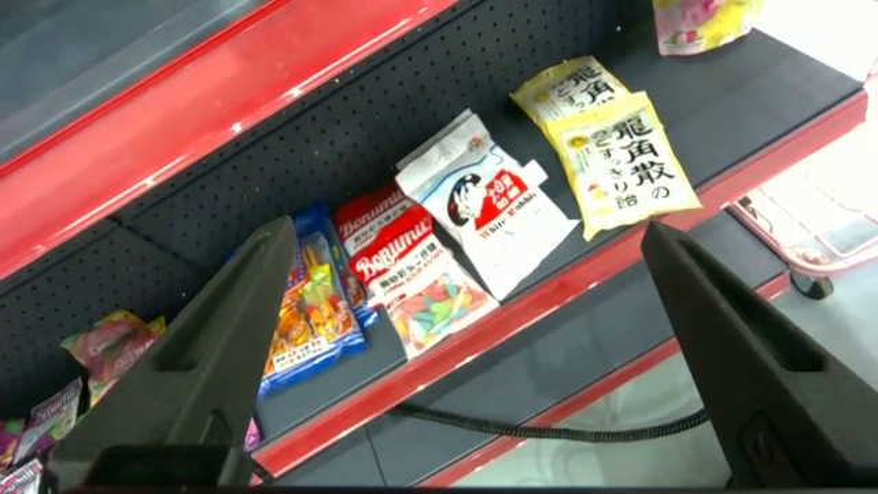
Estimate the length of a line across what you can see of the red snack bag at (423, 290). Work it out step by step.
Physical size ≈ 16.2 cm
Edges: (379, 233), (454, 331)
Size in the image = √((454 - 379)² + (331 - 233)²) = 123 px
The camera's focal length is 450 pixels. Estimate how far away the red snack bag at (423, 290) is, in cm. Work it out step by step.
Depth = focal length × physical size / size in the image = 450 × 16.2 / 123 = 59.3 cm
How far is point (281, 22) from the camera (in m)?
0.199
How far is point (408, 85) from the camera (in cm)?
61.1
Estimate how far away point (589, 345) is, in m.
0.879
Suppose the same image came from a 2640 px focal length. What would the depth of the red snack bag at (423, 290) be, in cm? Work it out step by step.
Depth = focal length × physical size / size in the image = 2640 × 16.2 / 123 = 347.7 cm
